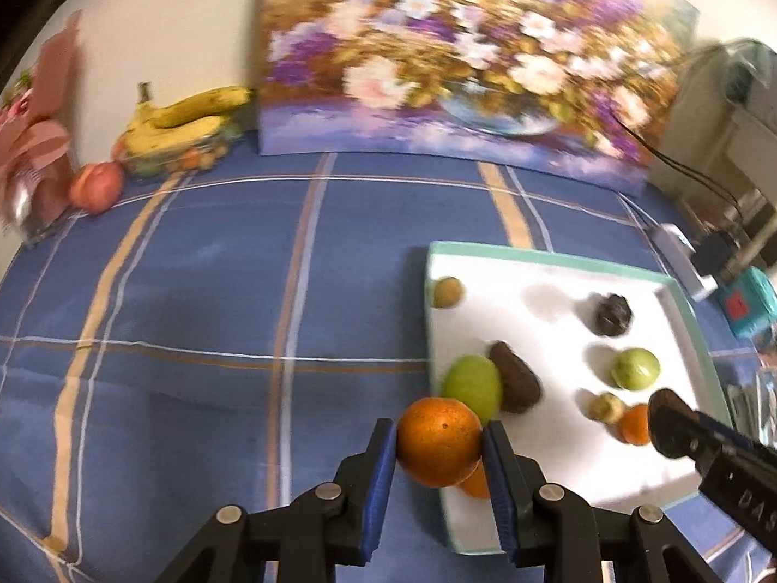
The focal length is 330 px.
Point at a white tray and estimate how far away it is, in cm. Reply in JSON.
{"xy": [534, 301], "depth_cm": 28.9}
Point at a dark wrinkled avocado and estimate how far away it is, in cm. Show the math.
Position in the image: (522, 390)
Edges: (508, 345), (524, 412)
Apparent size = √((524 − 508)² + (412 − 345)²) = 69 px
Physical size ≈ 4.9 cm
Depth = focal length × physical size ÷ apparent size = 330 × 4.9 ÷ 69 = 23.4 cm
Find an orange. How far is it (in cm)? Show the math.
Position in the image: (437, 432)
Edges: (437, 487), (441, 397)
Apparent size = √((441 − 437)² + (487 − 397)²) = 90 px
Physical size ≈ 3.3 cm
Depth = focal length × physical size ÷ apparent size = 330 × 3.3 ÷ 90 = 12.1 cm
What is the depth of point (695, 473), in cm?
22.7
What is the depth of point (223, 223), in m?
0.28
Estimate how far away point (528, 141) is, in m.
0.39
